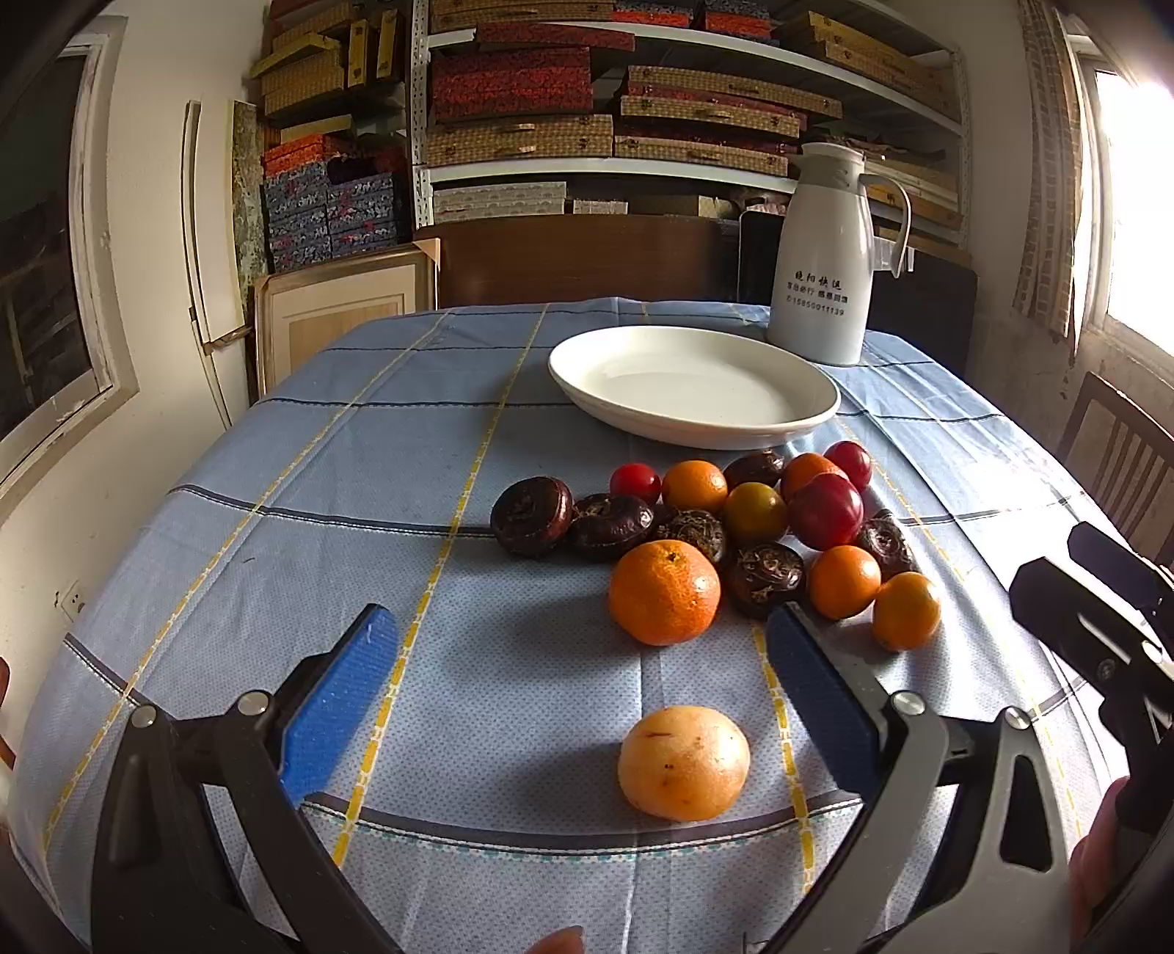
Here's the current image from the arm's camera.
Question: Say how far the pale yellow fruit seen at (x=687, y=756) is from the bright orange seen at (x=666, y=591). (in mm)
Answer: 68

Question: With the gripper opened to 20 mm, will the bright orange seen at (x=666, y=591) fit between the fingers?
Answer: no

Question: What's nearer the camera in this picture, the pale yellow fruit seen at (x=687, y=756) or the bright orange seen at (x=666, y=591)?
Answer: pale yellow fruit

